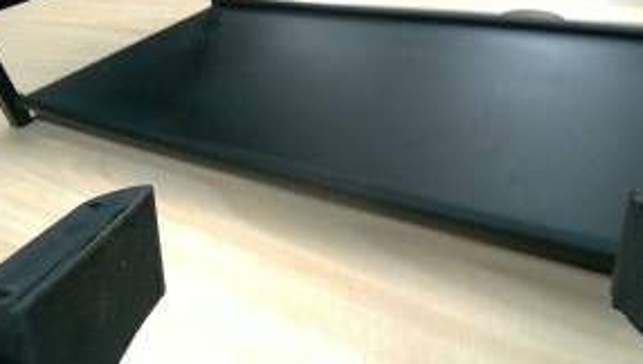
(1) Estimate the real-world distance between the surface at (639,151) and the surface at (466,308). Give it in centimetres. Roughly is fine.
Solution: 15
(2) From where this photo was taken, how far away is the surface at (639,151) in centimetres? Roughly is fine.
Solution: 27
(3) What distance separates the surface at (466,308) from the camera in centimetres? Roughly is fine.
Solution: 21
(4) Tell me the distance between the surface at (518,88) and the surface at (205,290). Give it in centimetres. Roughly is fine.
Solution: 25
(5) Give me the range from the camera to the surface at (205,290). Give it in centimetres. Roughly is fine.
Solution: 23
